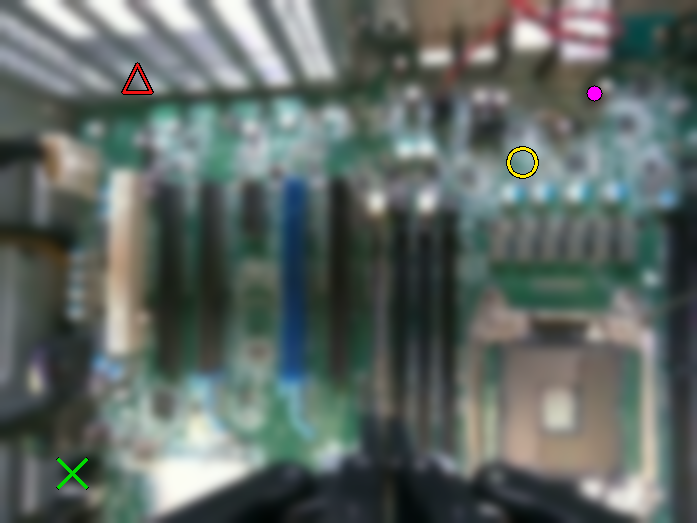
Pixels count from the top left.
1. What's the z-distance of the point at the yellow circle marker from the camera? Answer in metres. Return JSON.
{"answer_m": 0.191}
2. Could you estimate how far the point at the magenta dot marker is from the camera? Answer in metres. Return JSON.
{"answer_m": 0.180}
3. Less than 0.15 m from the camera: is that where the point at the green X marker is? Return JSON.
{"answer": false}
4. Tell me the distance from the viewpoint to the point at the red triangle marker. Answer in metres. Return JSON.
{"answer_m": 0.193}
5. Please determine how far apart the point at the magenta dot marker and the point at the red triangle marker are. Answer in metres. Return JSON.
{"answer_m": 0.201}
